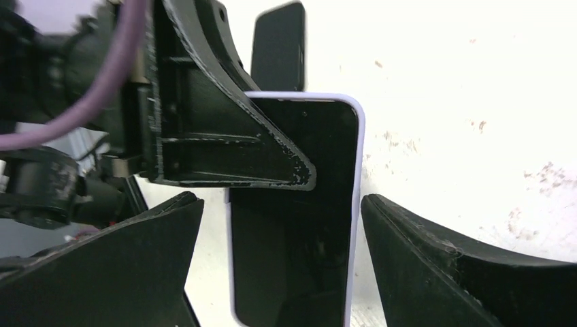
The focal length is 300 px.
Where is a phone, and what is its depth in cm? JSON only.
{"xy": [291, 226], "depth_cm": 16.5}
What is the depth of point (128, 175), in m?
0.141
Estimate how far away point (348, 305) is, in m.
0.170
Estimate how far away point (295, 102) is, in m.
0.148
